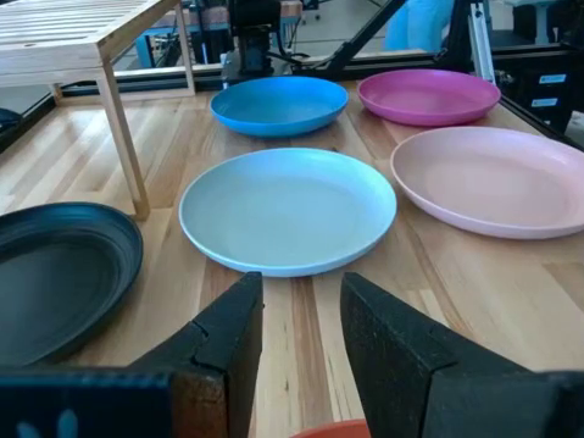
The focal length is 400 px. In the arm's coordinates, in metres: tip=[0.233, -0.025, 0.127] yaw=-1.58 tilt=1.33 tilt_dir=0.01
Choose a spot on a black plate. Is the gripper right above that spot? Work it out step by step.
Black plate: pixel (1, 299)
Going straight down, the gripper lands: below the picture
Error right in the picture ≈ -0.235 m
Error up in the picture ≈ 0.144 m
Picture right, in the arm's axes = (cos(yaw), sin(yaw)) = (cos(-1.58), sin(-1.58)) = (-0.009, -1.000)
Picture up, in the arm's axes = (-sin(yaw), cos(yaw)) = (1.000, -0.009)
Move = error right × picture right + error up × picture up = -0.235 × (-0.009, -1.000) + 0.144 × (1.000, -0.009) = (0.146, 0.234) m
New position = tip + move = (0.233, -0.025) + (0.146, 0.234) = (0.379, 0.209) m
Length of the move = √(0.146² + 0.234²) = 0.276 m
Lined up (within 0.02 m)? 0.276 ≥ 0.02, so no
